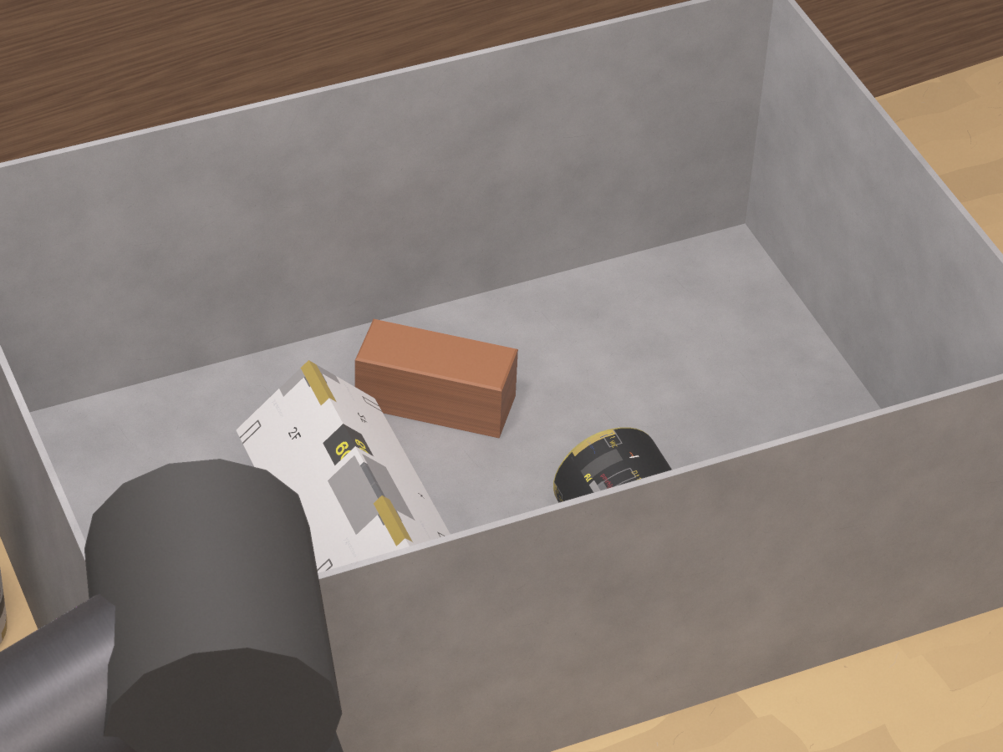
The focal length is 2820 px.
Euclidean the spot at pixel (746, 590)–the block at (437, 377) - 0.30 metres
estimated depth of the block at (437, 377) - 1.89 metres
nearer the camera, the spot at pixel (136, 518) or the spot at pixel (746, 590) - The spot at pixel (136, 518)
